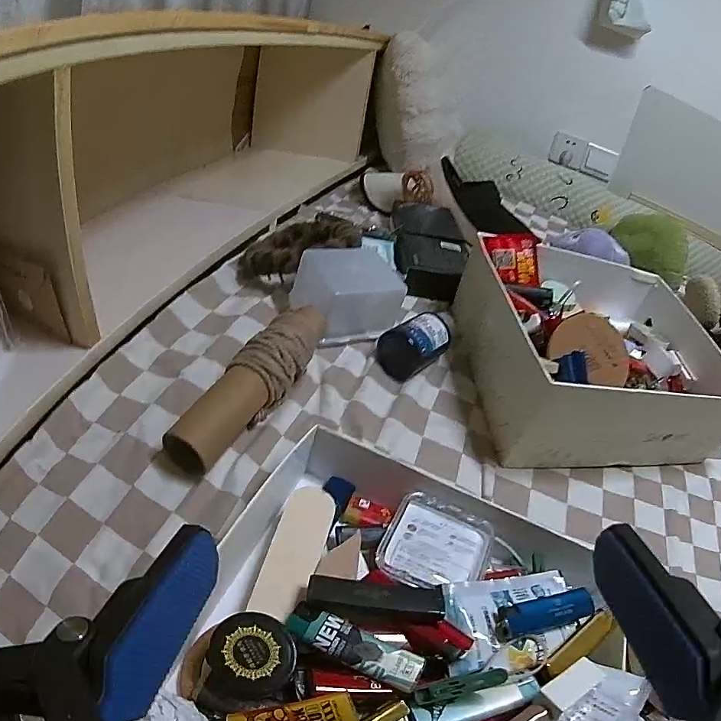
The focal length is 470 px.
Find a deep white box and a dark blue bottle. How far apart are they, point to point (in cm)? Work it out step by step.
Deep white box: pixel (605, 409), depth ≈ 39.6 cm
Dark blue bottle: pixel (414, 344), depth ≈ 45.8 cm
Offset across the image ≈ 18.2 cm
Depth offset = 45.8 - 39.6 = 6.2 cm
Distance = √(offset across the image² + depth offset²) = √(18.2² + 6.2²) = 19.2 cm
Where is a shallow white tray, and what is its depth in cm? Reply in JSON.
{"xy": [330, 447], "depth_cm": 34.7}
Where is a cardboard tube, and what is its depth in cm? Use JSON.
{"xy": [246, 386], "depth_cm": 35.6}
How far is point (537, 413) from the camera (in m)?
0.387
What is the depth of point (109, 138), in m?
0.499
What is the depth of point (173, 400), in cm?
37.0
